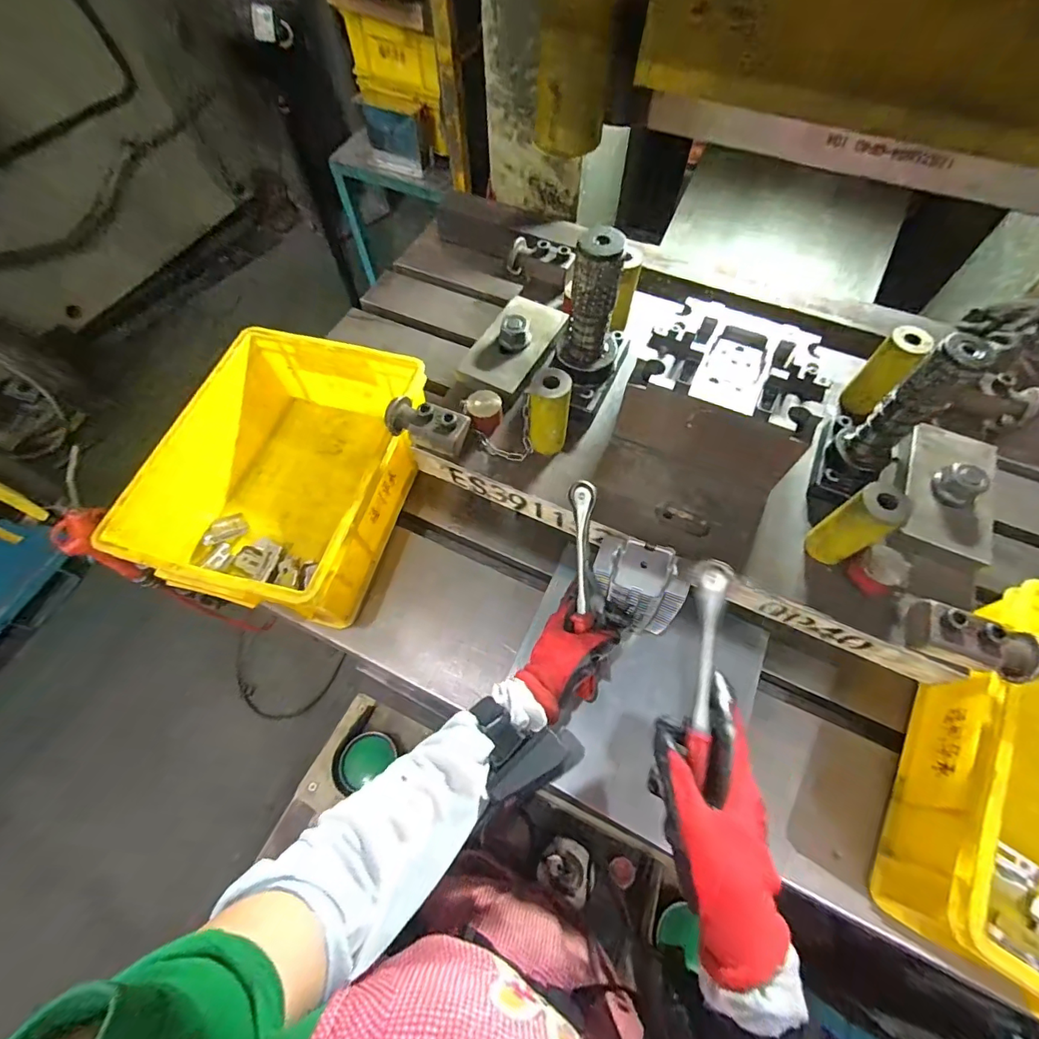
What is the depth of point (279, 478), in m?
0.543
